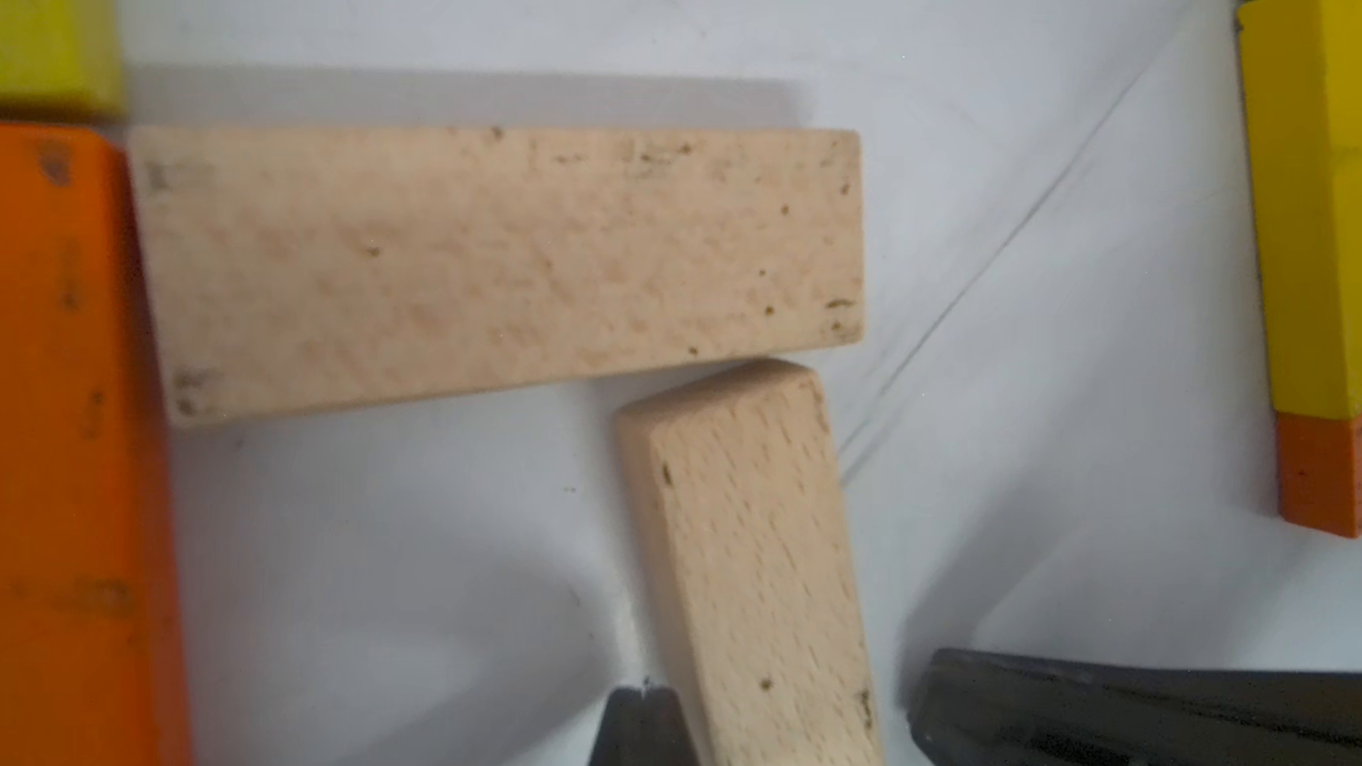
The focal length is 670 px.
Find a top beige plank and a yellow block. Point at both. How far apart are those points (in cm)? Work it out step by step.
Top beige plank: at (358, 264), depth ~ 7.3 cm
Yellow block: at (1319, 38), depth ~ 13.2 cm
Gap across the image ~ 17.3 cm
Depth gap = 13.2 - 7.3 = 5.9 cm
Distance = sqrt(gap across the image**2 + depth gap**2) = sqrt(17.3**2 + 5.9**2) = 18.3 cm
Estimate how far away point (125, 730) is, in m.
0.070
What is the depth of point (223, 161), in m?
0.068
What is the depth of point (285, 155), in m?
0.070
